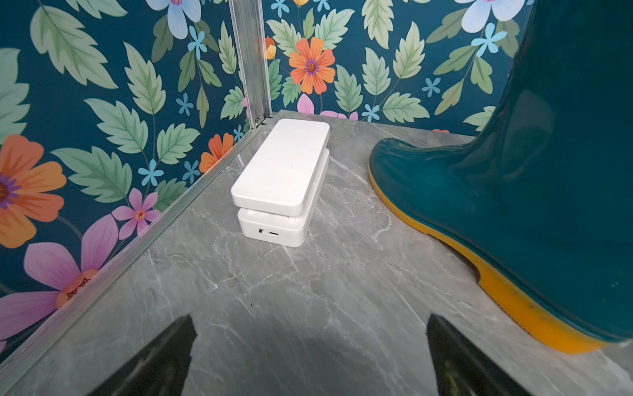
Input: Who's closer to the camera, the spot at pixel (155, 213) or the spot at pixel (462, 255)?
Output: spot at pixel (462, 255)
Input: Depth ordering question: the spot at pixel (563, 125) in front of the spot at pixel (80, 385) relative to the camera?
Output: yes
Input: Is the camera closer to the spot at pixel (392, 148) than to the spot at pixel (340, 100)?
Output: yes
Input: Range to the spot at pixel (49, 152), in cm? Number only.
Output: 20.8
